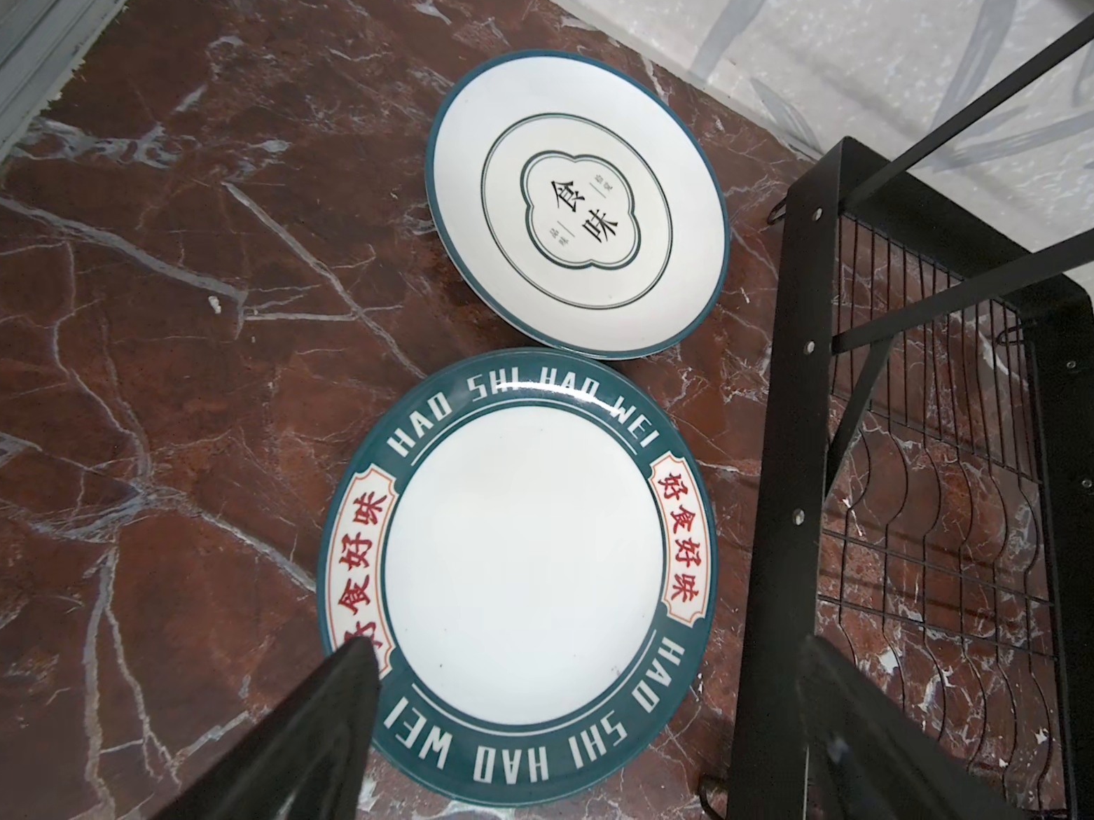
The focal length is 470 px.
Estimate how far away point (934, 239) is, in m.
0.384
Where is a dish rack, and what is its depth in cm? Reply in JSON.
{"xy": [939, 357], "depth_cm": 41.9}
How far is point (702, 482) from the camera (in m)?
0.273
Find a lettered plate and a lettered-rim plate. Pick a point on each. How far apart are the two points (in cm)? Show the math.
Lettered plate: at (519, 555), depth ≈ 24.6 cm
Lettered-rim plate: at (486, 762), depth ≈ 20.9 cm
Difference in the image plane ≈ 7.5 cm
Depth difference = 24.6 - 20.9 = 3.7 cm
Distance = sqrt(difference in the image plane^2 + depth difference^2) = sqrt(7.5^2 + 3.7^2) = 8.4 cm
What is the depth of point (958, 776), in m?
0.062
